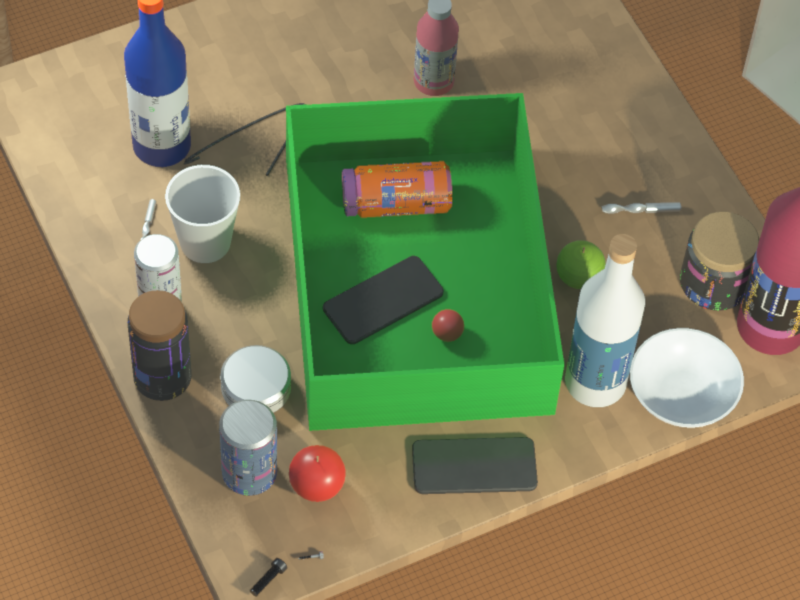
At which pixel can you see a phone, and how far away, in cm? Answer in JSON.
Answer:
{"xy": [474, 465], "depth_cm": 293.2}

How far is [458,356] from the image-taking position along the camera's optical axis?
3019 millimetres

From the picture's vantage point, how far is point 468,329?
304.0 centimetres

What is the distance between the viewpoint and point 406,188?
3078 millimetres

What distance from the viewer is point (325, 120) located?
3.094 meters

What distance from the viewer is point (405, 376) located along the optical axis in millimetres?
2870

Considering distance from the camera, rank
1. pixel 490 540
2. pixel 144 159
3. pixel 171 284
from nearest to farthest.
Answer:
pixel 171 284
pixel 144 159
pixel 490 540

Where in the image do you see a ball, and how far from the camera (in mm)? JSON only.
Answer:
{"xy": [448, 325], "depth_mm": 2999}

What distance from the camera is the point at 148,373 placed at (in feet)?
9.566

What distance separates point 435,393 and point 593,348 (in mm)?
195

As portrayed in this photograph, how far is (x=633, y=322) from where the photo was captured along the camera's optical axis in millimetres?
2840

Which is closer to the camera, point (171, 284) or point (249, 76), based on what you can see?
point (171, 284)

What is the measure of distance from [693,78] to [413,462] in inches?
57.77

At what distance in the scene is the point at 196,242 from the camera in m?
3.030

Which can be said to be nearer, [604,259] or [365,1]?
[604,259]

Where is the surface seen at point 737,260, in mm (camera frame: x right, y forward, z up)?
(412, 2990, 48)

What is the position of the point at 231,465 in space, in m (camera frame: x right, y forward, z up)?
(-0.196, 2.853, -0.193)

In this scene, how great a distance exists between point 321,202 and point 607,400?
457 mm

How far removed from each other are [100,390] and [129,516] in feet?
0.744
